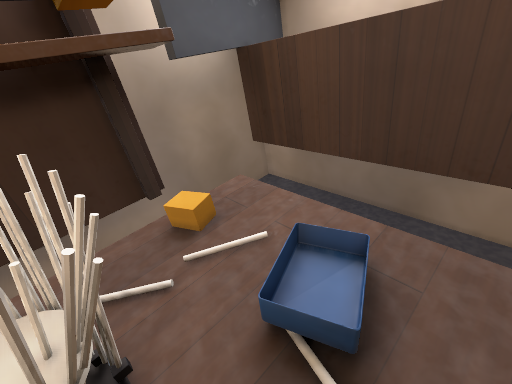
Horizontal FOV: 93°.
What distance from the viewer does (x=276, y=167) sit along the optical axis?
8.888 feet

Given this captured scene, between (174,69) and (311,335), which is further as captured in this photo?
(174,69)

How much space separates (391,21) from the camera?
1.027 meters

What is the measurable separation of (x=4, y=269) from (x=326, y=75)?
2.246 m

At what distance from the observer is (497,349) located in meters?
0.395

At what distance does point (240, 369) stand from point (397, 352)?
0.901 ft

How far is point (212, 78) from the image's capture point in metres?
2.066

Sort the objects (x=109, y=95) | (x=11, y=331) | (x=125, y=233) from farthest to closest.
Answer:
1. (x=125, y=233)
2. (x=109, y=95)
3. (x=11, y=331)

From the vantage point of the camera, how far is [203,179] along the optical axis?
2.277 meters

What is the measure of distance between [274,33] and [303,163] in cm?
111.8

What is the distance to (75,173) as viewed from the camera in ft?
4.031

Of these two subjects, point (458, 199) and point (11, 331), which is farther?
point (458, 199)

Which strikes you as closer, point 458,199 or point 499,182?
point 499,182

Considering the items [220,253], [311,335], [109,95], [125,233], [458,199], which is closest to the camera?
[311,335]

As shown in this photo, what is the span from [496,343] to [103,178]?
1.568m

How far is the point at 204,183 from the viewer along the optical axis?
2.296 metres

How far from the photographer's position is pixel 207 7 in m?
1.463

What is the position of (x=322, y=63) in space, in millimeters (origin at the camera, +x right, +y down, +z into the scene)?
(365, -706, 1331)

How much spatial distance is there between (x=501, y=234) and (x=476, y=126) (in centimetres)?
90.8

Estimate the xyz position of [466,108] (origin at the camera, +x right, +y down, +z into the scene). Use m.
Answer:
(0.850, -0.337, 0.978)

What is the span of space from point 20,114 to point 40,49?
0.401m

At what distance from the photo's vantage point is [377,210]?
194.6 cm

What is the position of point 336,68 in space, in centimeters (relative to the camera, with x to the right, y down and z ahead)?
(42.8, -65.7, 128.7)
